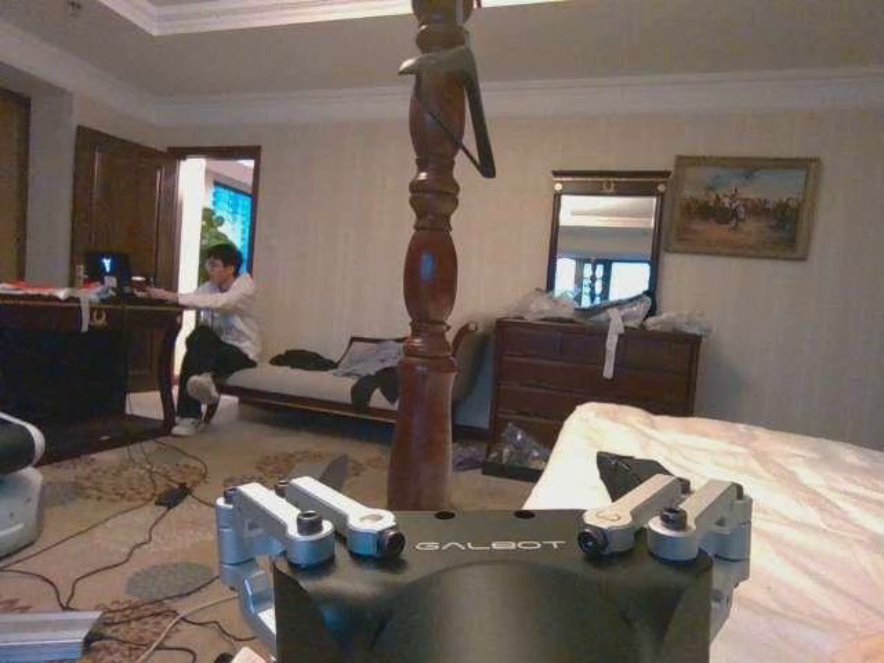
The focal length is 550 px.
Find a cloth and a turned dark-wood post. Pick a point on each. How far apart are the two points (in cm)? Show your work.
Cloth: at (231, 316), depth ≈ 358.3 cm
Turned dark-wood post: at (419, 479), depth ≈ 80.0 cm
Offset in the image plane ≈ 141.5 cm
Depth offset = 358.3 - 80.0 = 278.3 cm
Straight-line distance = √(offset in the image plane² + depth offset²) = √(141.5² + 278.3²) = 312.2 cm
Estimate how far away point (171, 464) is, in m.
2.792
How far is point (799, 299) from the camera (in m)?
3.351
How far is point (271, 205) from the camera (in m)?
4.421
